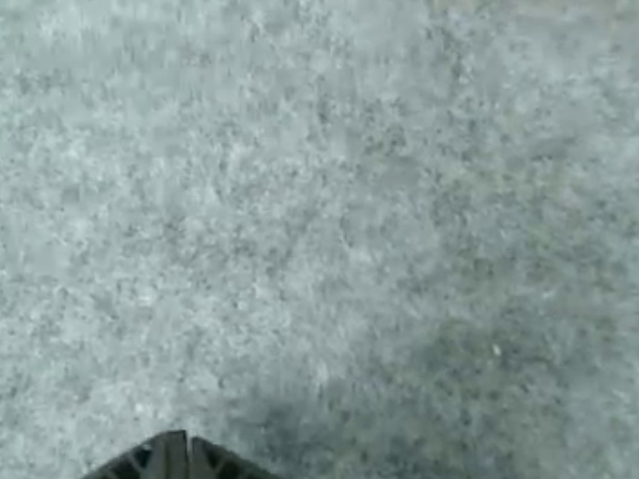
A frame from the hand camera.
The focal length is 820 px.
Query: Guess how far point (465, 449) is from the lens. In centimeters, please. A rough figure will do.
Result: 17 cm or so.
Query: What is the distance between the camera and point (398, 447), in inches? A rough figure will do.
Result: Close to 7 in.
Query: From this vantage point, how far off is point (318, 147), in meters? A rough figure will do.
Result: I'd estimate 0.20 m.
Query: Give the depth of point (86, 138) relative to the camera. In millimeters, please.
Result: Around 197 mm.
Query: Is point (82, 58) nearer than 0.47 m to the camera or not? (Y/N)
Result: Y.
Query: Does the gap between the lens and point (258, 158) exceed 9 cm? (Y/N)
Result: Y.
